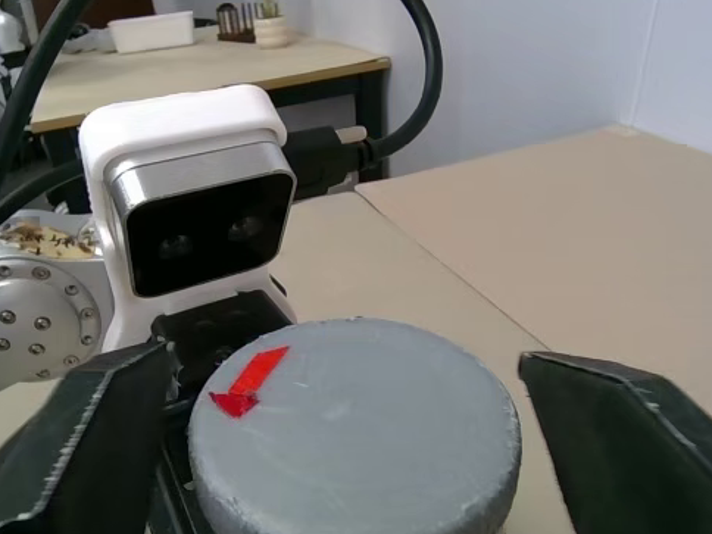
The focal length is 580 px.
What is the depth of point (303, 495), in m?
0.08
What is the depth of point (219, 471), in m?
0.08
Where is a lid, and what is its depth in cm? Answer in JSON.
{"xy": [364, 471], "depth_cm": 7.9}
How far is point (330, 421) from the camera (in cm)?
8.3
